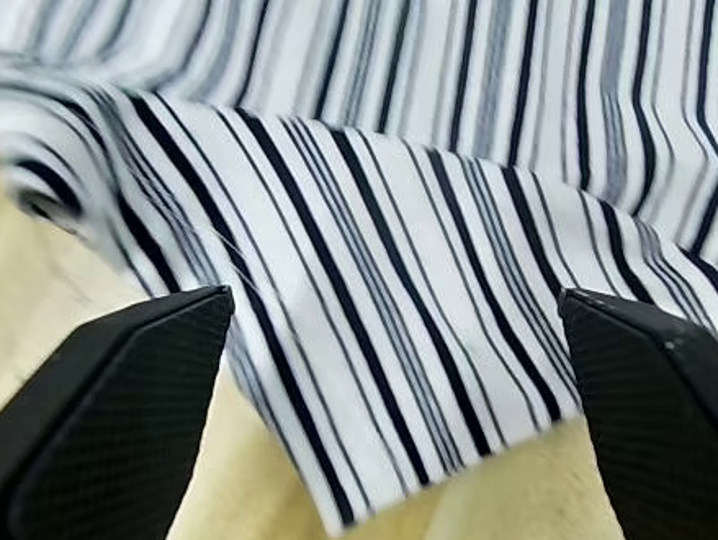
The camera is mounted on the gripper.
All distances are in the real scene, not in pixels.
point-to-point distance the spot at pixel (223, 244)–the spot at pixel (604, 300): 4 inches
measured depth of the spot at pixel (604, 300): 3 inches
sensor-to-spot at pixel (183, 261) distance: 5 inches
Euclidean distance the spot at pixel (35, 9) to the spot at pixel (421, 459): 6 inches
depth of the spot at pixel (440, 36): 6 inches
